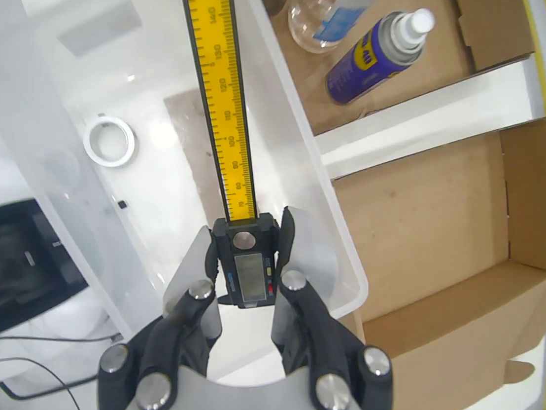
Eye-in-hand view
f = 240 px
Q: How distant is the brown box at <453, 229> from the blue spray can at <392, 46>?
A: 27.0 cm
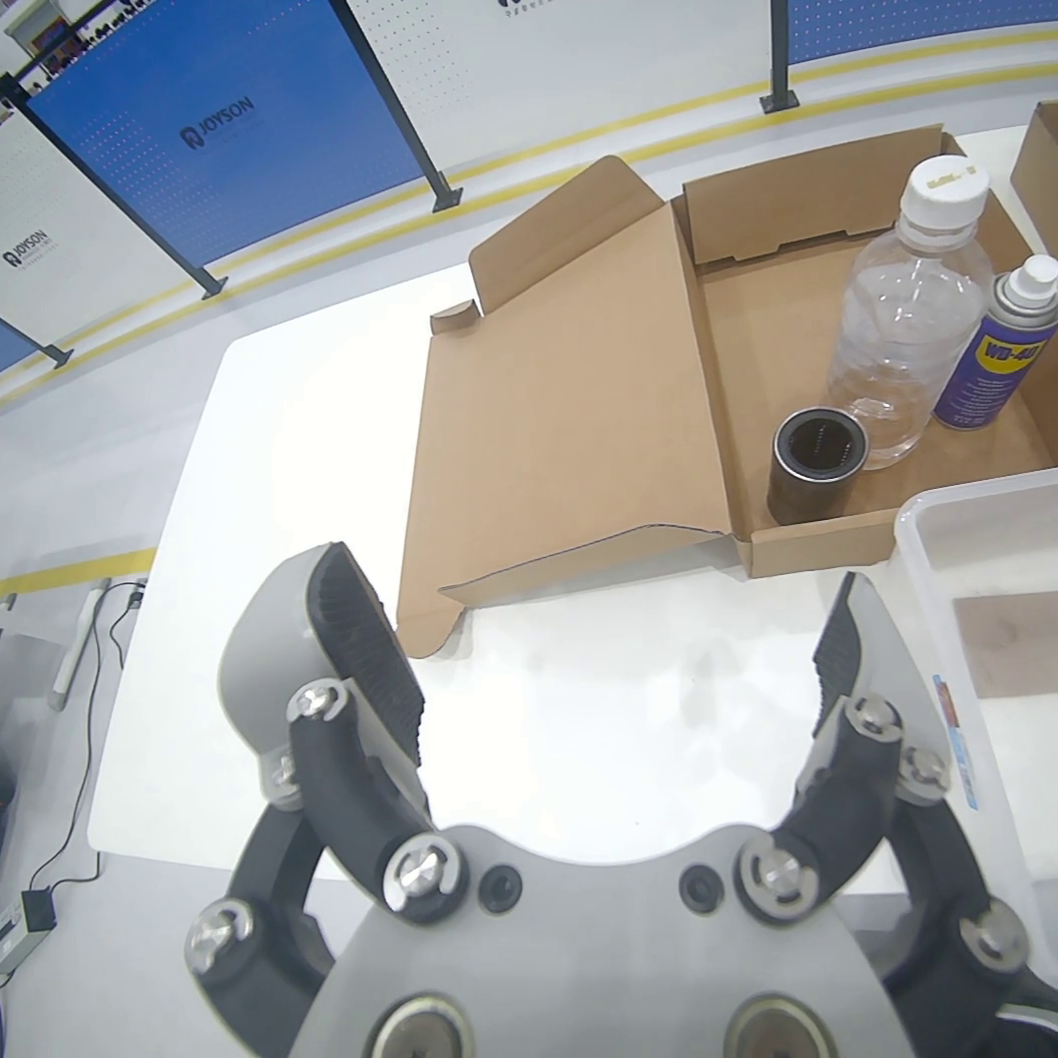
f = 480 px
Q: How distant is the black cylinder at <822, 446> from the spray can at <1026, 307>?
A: 12.0 cm
